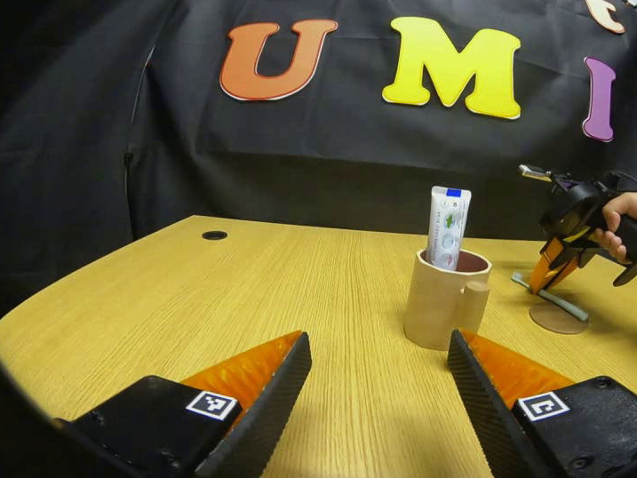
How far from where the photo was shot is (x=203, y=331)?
25.8 centimetres

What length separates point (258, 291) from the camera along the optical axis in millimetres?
348

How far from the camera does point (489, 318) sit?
0.284 meters

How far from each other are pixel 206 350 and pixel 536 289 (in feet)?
1.415

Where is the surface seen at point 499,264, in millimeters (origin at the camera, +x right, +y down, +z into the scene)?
(334, 59, 451)

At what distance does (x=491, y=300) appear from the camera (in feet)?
1.066

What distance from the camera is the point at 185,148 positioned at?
63.3 cm

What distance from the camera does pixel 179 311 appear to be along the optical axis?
286 millimetres

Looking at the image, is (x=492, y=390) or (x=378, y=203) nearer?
(x=492, y=390)

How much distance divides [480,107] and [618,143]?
0.469m

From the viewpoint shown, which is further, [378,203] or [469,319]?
[378,203]

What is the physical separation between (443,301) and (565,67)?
2.641 feet

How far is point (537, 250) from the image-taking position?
1.724 ft

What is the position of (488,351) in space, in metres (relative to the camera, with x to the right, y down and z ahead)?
(0.077, 0.063, 0.108)

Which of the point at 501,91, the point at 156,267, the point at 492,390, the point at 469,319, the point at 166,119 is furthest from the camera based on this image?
the point at 166,119

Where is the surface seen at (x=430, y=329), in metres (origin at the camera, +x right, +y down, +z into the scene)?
(0.100, 0.098, 0.239)

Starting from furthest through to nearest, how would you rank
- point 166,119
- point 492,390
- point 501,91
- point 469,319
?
point 166,119, point 501,91, point 469,319, point 492,390

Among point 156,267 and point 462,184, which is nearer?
point 156,267

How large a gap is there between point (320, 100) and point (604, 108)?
0.777 metres

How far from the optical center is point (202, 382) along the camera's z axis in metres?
0.099

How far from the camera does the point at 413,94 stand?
0.534m

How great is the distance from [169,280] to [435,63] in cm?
71.3

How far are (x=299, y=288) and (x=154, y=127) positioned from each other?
0.641 m
